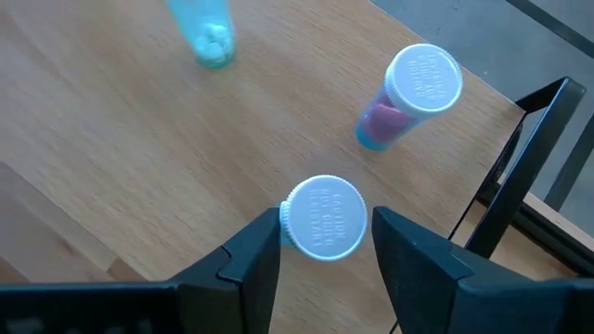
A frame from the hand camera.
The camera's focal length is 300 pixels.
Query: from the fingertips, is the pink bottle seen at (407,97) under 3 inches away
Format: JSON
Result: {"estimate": true}
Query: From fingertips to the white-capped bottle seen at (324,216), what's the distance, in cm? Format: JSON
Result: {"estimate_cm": 1.2}
